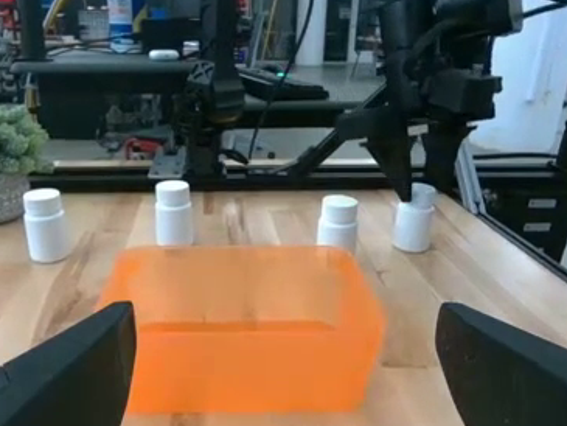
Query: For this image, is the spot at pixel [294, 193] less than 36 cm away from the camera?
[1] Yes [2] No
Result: 2
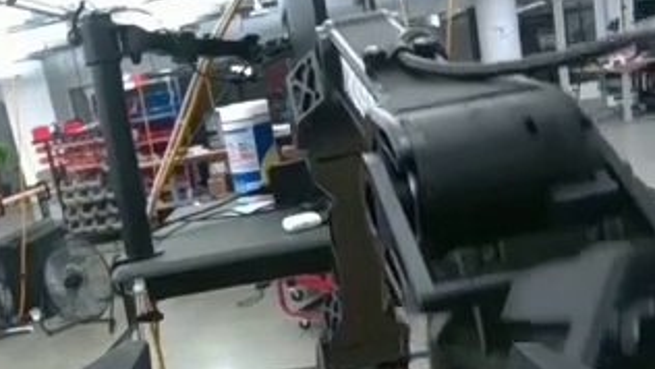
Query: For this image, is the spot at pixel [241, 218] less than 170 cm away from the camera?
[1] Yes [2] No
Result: 1
